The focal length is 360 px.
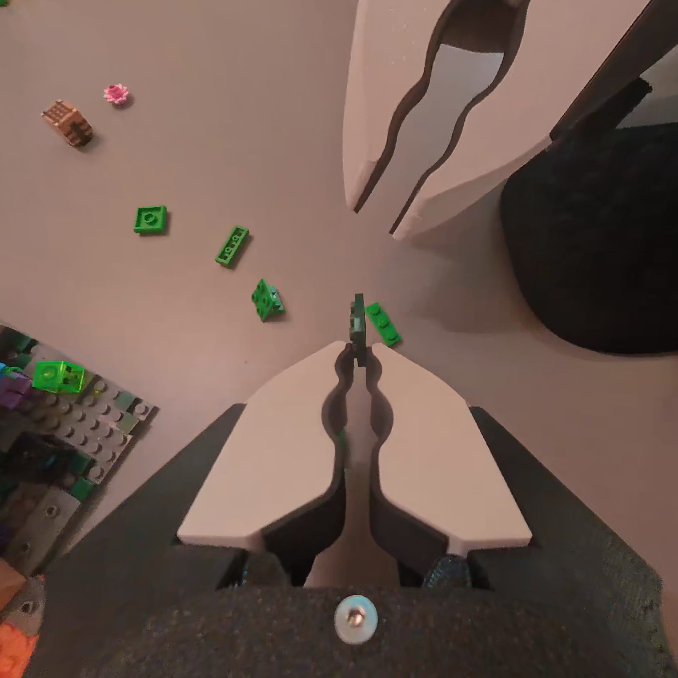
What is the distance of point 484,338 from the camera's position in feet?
0.583

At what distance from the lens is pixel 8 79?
274 mm

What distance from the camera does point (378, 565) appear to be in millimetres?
142

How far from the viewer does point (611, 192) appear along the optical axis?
0.182 m

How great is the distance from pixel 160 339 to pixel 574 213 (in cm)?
22.0

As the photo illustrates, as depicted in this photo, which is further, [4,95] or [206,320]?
[4,95]

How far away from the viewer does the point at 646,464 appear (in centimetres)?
14.8

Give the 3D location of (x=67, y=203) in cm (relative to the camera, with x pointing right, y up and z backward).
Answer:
(-15.7, 7.7, -23.0)

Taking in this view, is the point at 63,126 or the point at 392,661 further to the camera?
the point at 63,126

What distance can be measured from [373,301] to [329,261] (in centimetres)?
3.5

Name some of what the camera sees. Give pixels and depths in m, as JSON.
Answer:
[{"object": "brown block", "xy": [68, 123], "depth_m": 0.235}, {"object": "dark sleeve", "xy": [651, 232], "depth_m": 0.171}, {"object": "small dark green brick plate", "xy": [358, 322], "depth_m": 0.126}, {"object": "grey table", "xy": [235, 85], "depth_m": 0.259}]

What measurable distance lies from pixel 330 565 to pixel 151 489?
10.4 centimetres

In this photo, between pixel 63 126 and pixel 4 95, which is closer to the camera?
pixel 63 126

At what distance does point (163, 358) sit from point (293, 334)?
6.6cm

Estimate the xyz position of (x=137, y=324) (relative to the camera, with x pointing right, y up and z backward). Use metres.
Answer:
(-0.104, 0.006, -0.196)

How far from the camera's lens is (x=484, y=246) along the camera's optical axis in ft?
0.651

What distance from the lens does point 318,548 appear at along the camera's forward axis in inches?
2.74

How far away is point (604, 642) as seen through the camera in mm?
44
